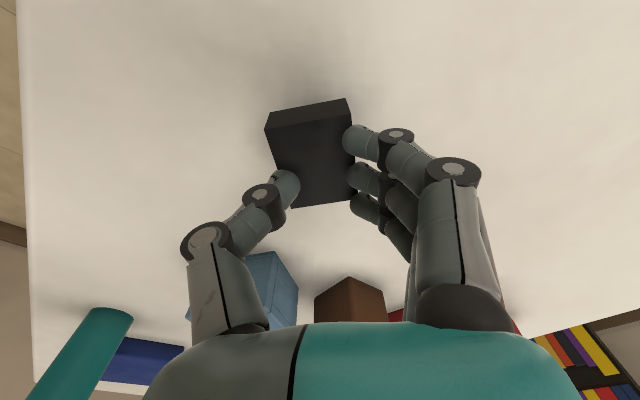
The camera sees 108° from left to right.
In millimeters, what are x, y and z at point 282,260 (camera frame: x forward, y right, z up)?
(258, -41, -66)

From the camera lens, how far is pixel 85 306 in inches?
12.86

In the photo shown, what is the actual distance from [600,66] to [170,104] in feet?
0.84

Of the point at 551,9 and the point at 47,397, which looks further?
the point at 47,397

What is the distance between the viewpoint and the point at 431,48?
0.13m

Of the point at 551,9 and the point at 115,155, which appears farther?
the point at 115,155

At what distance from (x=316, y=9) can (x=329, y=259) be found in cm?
21.2

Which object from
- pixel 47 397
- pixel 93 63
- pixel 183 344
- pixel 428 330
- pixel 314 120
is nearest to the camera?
pixel 428 330

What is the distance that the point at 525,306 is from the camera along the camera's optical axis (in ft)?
1.09

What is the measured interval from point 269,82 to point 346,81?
0.05 meters

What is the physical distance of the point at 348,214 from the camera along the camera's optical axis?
21.2cm

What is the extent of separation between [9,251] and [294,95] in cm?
196.5

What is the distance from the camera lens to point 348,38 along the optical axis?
0.13m

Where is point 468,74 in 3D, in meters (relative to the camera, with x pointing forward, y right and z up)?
(0.138, 0.087, 0.074)

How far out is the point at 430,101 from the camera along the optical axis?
0.15 meters

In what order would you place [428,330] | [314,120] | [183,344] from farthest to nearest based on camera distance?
[183,344], [314,120], [428,330]

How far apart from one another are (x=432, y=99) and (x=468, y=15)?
0.137 ft

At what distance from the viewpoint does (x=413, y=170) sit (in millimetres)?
77

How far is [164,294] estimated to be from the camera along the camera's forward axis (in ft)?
1.00

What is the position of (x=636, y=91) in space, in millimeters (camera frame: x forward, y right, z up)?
(144, 194, 67)

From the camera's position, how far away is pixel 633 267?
0.27m

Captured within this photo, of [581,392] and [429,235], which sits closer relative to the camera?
[429,235]

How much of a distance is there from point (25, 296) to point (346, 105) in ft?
6.20
